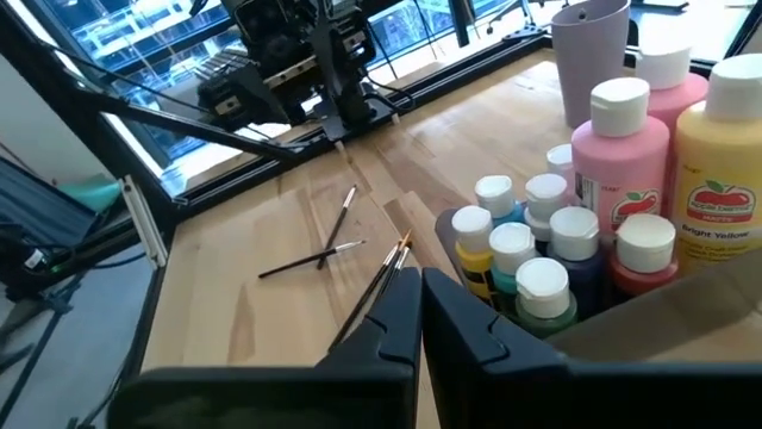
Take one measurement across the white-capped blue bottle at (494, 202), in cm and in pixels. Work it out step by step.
True size ≈ 2.4 cm
Opposite edges: (483, 208), (513, 195)
Size in pixels = √((513 − 483)² + (208 − 195)²) = 33 px
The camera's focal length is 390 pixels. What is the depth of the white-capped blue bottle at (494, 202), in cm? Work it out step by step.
Distance from the camera = focal length × true size / size in pixels = 390 × 2.4 / 33 = 28.4 cm
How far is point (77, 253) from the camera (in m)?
0.653
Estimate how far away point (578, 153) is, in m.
0.231
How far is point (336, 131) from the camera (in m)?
0.666
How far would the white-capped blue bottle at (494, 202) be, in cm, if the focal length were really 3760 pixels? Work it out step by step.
Distance from the camera = focal length × true size / size in pixels = 3760 × 2.4 / 33 = 273.5 cm
